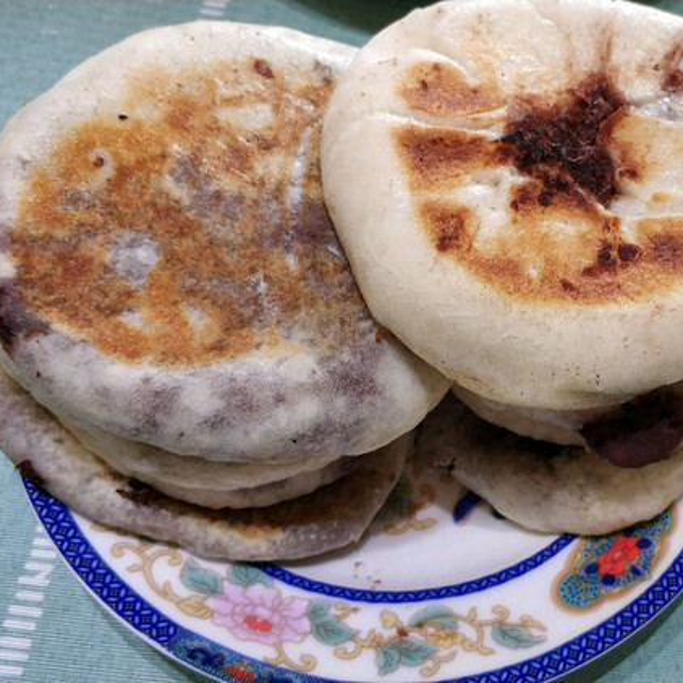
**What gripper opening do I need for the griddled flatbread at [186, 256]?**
~112 mm

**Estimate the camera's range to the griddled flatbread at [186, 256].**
~300 mm

